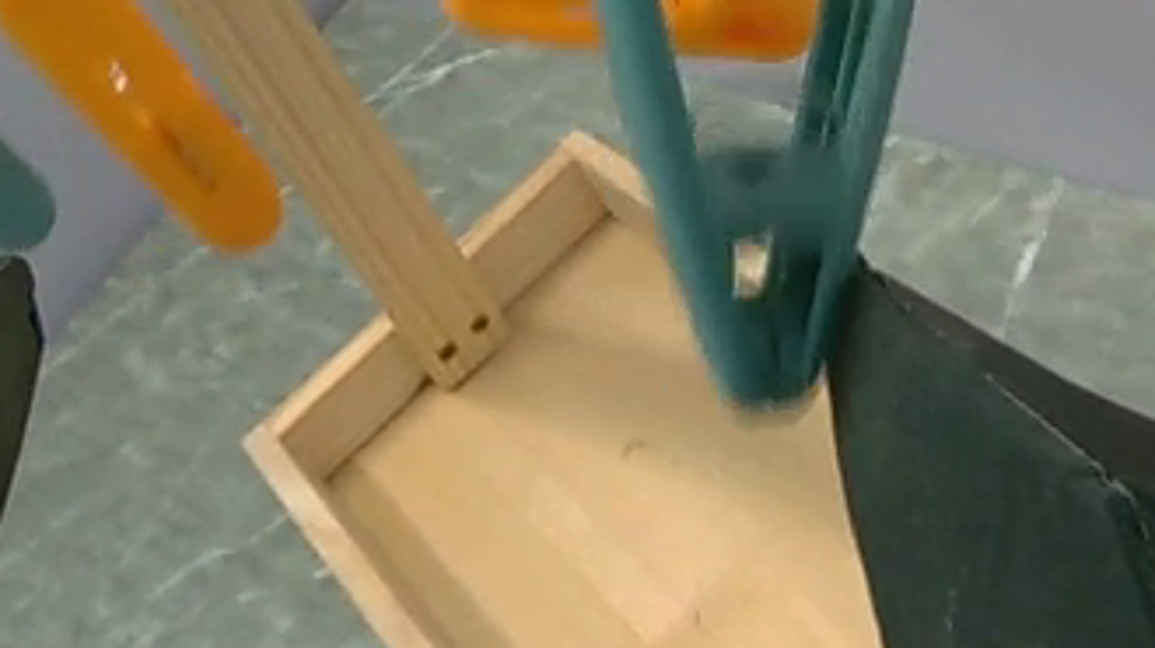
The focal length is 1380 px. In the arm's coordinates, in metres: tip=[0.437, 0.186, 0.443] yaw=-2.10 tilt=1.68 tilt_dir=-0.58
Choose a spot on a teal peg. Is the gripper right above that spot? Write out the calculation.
Teal peg: at (778, 204)
Where the gripper would land: below the picture
Offset right in the picture ≈ 0.040 m
Offset up in the picture ≈ -0.005 m, after correcting for the viewing angle (in raw pixels, the point is above the landing spot)
Picture right, in the arm's axes = (cos(yaw), sin(yaw)) = (cos(-2.10), sin(-2.10)) = (-0.505, -0.863)
Picture up, in the arm's axes = (-sin(yaw), cos(yaw)) = (0.863, -0.505)
Move = offset right × picture right + offset up × picture up = 0.040 × (-0.505, -0.863) + (-0.005) × (0.863, -0.505) = (-0.025, -0.032) m
Target = tip + move = (0.437, 0.186) + (-0.025, -0.032) = (0.412, 0.154) m
Distance to move = √((-0.025)² + (-0.032)²) = 0.041 m
Lined up (within 0.02 m)? 0.041 ≥ 0.02, so no
